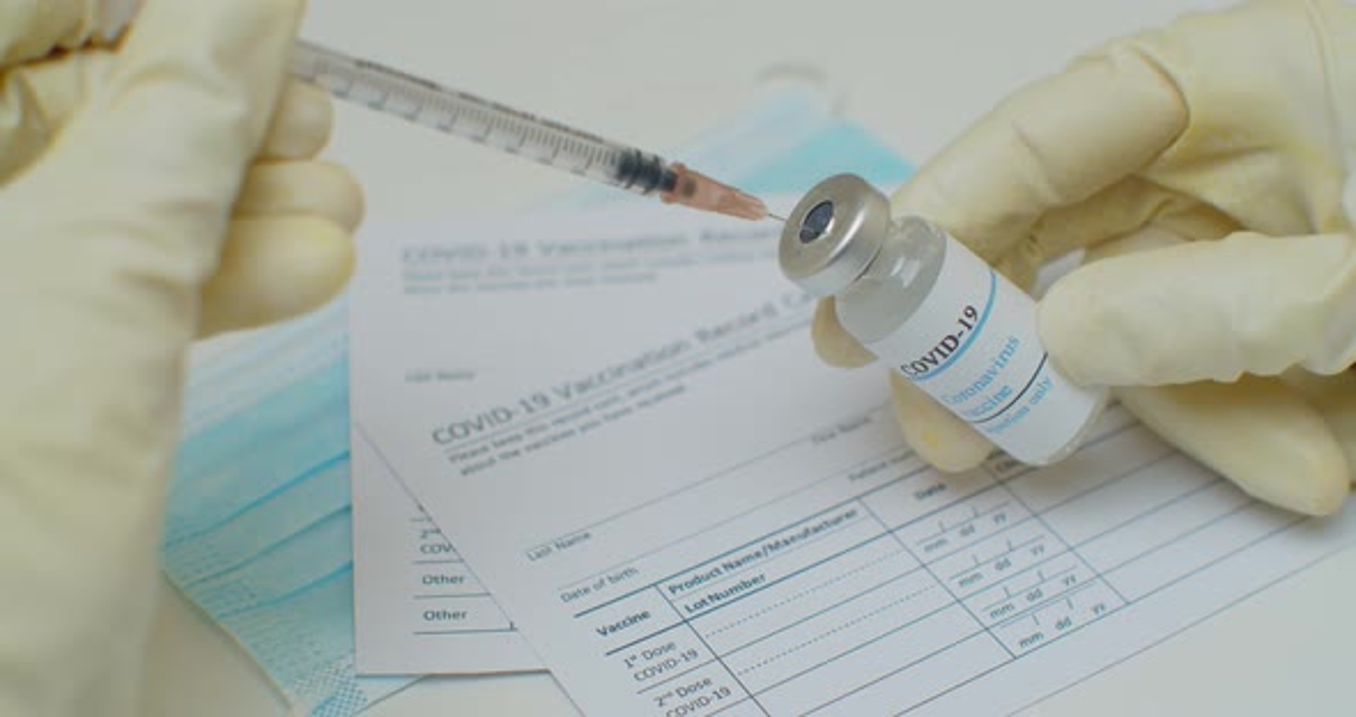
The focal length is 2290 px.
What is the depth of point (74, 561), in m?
0.253
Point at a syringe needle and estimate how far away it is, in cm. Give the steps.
Position in the image: (711, 196)
Endpoints: (674, 182), (766, 212)
Span in the image = sqrt((766 - 674)^2 + (212 - 182)^2) = 97 px
Physical span ≈ 1.4 cm
Depth = focal length * physical span / span in the image = 2290 * 1.4 / 97 = 33.1 cm
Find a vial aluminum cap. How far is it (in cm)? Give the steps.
Position in the image: (833, 235)
Endpoints: (796, 283), (869, 184)
Span in the image = sqrt((869 - 796)^2 + (283 - 184)^2) = 123 px
Physical span ≈ 1.6 cm
Depth = focal length * physical span / span in the image = 2290 * 1.6 / 123 = 29.8 cm
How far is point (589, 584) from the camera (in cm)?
32.0
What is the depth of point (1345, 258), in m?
0.303
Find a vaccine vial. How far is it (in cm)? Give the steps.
Position in the image: (936, 318)
Endpoints: (800, 201), (1079, 440)
Span in the image = sqrt((1079 - 800)^2 + (440 - 201)^2) = 367 px
Physical span ≈ 4.9 cm
Depth = focal length * physical span / span in the image = 2290 * 4.9 / 367 = 30.6 cm
